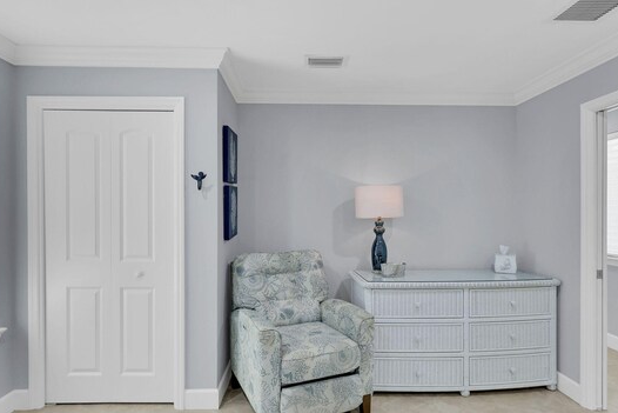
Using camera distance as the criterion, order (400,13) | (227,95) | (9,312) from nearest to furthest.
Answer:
(400,13), (9,312), (227,95)

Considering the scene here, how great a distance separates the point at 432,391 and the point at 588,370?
1.07 m

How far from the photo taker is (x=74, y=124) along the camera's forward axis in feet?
9.33

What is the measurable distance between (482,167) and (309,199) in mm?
1621

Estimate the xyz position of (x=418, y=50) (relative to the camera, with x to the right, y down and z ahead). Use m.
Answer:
(0.73, -1.04, 2.81)

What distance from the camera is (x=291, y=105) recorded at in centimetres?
379

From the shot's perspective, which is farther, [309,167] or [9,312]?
[309,167]

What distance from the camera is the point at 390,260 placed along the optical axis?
382cm

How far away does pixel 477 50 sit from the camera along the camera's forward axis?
9.25ft

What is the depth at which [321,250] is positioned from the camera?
3785 mm

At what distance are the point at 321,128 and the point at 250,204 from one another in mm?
936

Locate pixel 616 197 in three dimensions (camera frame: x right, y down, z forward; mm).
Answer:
(3048, -92, 4156)

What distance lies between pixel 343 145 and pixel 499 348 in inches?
82.6

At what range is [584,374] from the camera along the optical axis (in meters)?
2.93

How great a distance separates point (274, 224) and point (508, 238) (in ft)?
7.06

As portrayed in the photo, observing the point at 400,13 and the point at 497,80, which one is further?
the point at 497,80

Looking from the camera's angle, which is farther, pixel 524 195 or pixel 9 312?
pixel 524 195

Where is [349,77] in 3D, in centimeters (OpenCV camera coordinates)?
(32, -103, 334)

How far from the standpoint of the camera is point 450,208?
3.85 metres

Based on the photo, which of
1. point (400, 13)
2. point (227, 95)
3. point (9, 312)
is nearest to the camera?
point (400, 13)

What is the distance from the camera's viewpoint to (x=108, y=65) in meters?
2.84

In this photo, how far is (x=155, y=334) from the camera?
2872 millimetres

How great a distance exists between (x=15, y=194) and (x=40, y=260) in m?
0.48
